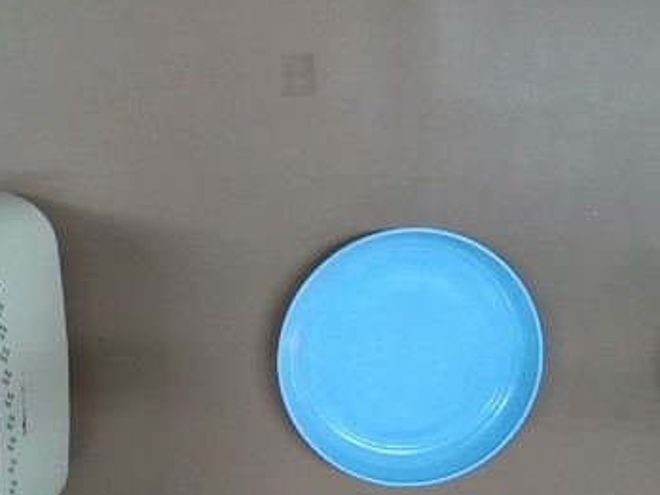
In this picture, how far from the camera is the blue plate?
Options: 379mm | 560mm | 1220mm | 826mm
560mm
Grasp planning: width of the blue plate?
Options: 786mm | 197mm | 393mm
197mm
